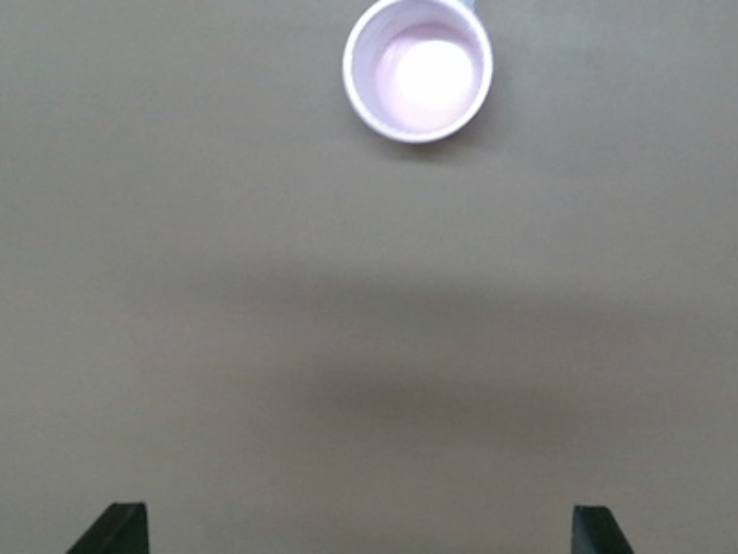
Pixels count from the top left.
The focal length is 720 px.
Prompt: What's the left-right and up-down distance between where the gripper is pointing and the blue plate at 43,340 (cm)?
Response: blue plate not found

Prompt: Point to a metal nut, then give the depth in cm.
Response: not in view

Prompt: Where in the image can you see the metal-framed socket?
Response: not in this picture

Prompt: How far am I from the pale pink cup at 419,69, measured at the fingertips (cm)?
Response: 40.5 cm

